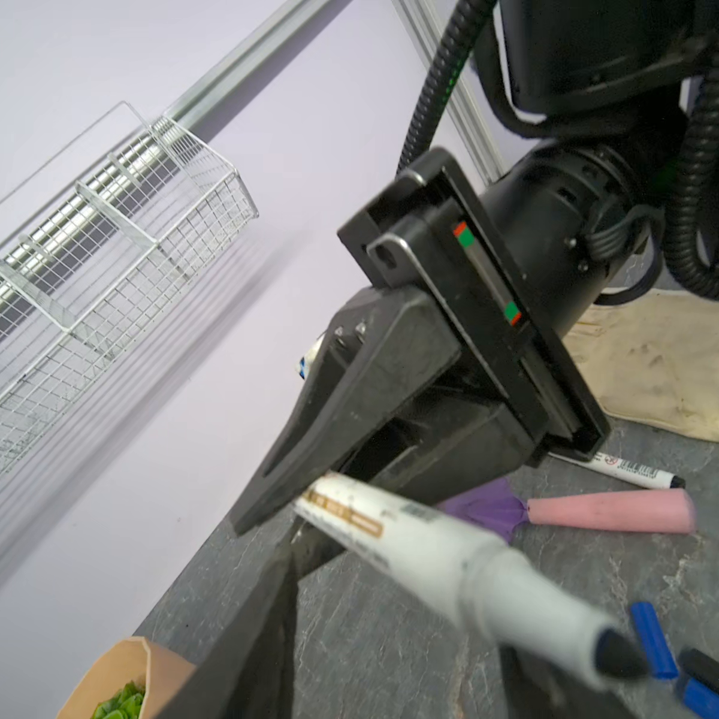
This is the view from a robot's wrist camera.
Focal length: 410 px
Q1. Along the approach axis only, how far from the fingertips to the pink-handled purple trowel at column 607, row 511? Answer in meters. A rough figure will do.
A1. 0.14 m

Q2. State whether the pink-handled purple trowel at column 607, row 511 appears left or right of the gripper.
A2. right

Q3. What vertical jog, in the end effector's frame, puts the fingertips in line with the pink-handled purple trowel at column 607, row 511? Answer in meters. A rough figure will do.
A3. 0.12 m down

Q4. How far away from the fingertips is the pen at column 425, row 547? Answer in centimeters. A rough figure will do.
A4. 4 cm

